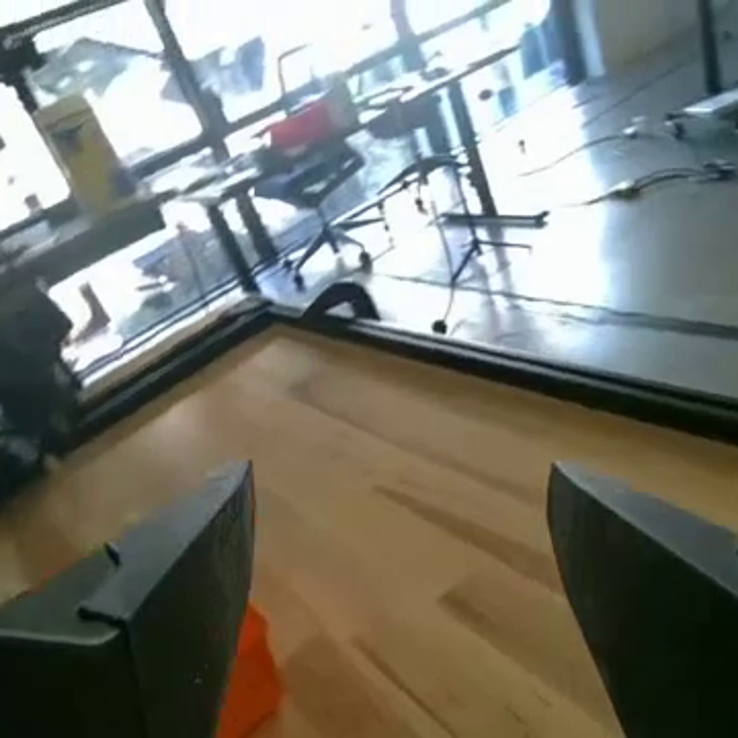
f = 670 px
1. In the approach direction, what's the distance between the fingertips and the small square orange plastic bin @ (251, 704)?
0.161 metres.
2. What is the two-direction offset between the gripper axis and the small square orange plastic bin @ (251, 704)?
0.059 metres left / 0.221 metres down.
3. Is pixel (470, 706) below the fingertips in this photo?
Yes.
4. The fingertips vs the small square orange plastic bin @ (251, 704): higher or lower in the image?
Higher.
